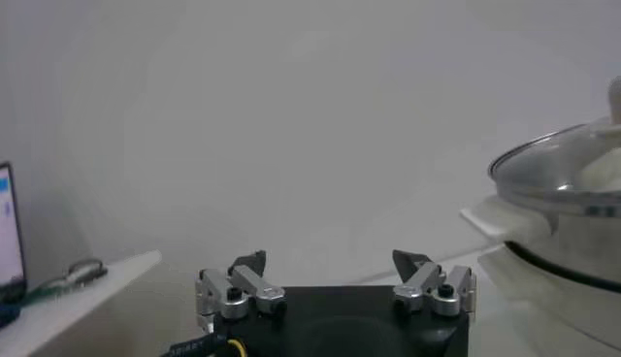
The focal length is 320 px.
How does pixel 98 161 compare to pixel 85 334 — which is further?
pixel 85 334

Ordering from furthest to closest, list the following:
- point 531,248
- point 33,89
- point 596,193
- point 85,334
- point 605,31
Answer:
point 85,334, point 33,89, point 605,31, point 531,248, point 596,193

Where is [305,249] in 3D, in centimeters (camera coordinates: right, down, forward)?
(-1.7, 14.0, 65.5)

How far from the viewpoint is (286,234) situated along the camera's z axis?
651 millimetres

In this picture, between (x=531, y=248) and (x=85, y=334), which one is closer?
(x=531, y=248)

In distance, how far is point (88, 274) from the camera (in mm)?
489

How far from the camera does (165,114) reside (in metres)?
0.618

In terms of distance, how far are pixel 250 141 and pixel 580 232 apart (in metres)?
0.517

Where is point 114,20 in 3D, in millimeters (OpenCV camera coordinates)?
(-375, -301, 592)

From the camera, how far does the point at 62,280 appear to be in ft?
1.636

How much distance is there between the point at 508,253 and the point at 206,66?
0.568 meters

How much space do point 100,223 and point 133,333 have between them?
0.845ft

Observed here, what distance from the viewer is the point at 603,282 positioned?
0.726 feet

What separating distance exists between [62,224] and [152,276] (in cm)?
21.8

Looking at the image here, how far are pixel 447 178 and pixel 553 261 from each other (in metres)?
0.375

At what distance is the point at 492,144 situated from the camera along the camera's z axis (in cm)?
60.0

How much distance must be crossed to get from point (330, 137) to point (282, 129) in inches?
3.64

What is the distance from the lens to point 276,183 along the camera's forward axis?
2.078 ft

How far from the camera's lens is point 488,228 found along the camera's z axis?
27.0 cm

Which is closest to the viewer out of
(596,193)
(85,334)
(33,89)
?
(596,193)

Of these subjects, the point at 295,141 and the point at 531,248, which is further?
the point at 295,141

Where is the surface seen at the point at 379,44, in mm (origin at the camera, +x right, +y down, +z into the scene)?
(121, -251, 580)

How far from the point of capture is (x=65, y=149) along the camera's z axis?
638 millimetres
